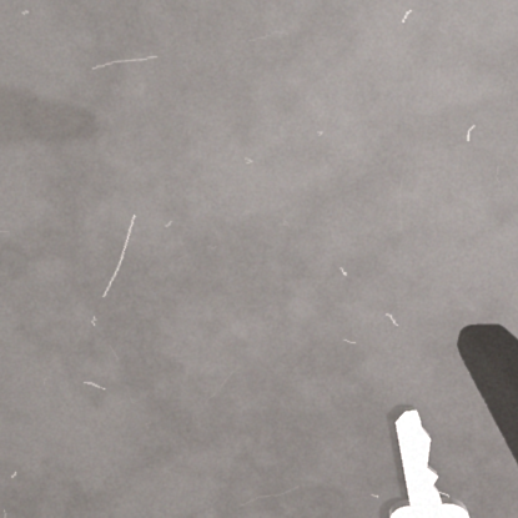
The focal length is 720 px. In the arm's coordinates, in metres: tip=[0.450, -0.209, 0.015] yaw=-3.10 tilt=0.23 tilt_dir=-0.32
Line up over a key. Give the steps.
Key: at (421, 474)
Spot straight below the gripper: (223, 165)
Offset right in the image ≈ 0.059 m
Offset up in the image ≈ -0.088 m
Image right, in the arm's axes = (cos(yaw), sin(yaw)) = (cos(-3.10), sin(-3.10)) = (-0.999, -0.042)
Image up, in the arm's axes = (-sin(yaw), cos(yaw)) = (0.042, -0.999)
Move = offset right · image right + offset up · image up = 0.059 · (-0.999, -0.042) + (-0.088) · (0.042, -0.999) = (-0.063, 0.085) m
Goal = tip + move = (0.450, -0.209) + (-0.063, 0.085) = (0.387, -0.124) m
Distance to move = √((-0.063)² + 0.085²) = 0.106 m
Already lined up (within 0.02 m)? 0.106 ≥ 0.02, so no
